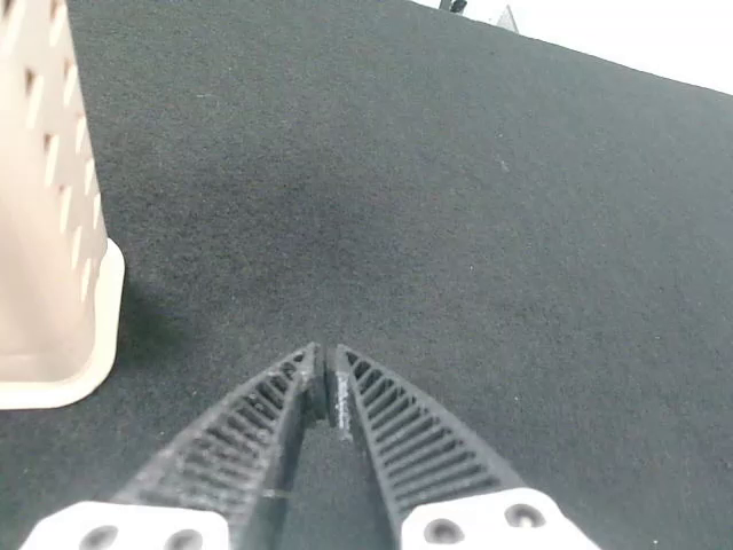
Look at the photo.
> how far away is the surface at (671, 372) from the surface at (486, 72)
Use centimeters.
About 20 cm.
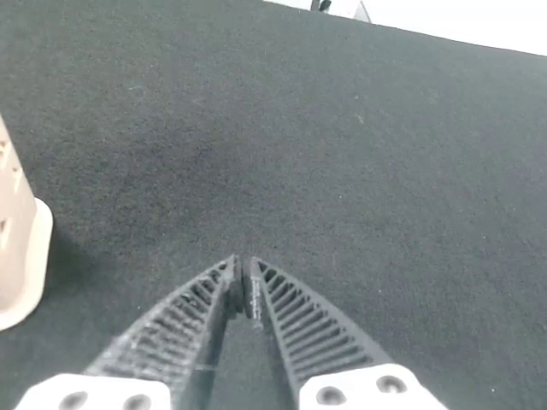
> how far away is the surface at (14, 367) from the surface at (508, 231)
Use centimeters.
About 27 cm.
